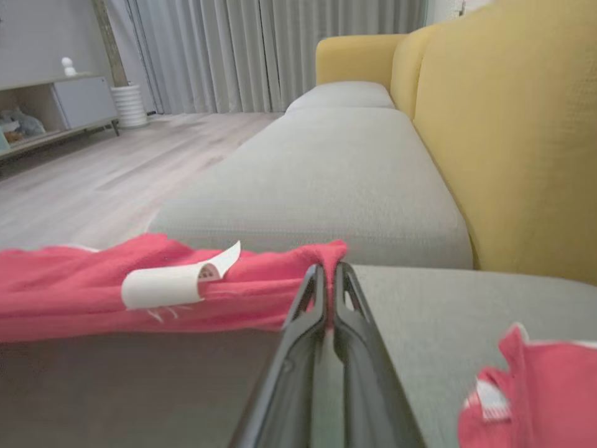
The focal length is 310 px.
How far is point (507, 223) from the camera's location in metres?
0.41

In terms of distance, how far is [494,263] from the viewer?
16.96 inches

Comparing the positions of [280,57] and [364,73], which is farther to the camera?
[280,57]

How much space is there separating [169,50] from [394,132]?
132.40 inches

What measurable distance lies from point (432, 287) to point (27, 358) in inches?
13.46

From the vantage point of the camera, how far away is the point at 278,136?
88.8 cm

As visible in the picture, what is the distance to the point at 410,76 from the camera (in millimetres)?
1365

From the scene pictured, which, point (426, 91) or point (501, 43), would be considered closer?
point (501, 43)

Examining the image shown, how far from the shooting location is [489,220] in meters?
0.45

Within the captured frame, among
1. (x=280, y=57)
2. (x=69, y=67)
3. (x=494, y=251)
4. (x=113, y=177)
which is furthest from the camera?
(x=280, y=57)

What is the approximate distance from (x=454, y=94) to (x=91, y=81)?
9.006 ft

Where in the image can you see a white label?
[177, 282]

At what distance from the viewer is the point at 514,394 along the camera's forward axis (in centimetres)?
14.7

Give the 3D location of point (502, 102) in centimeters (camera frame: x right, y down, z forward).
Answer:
(30.1, -18.0, 43.7)

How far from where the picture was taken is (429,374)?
19.4 centimetres

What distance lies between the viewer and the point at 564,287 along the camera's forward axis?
291mm

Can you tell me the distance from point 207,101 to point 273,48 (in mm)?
930

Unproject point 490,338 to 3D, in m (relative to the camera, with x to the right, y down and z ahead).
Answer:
(0.150, 0.090, 0.220)
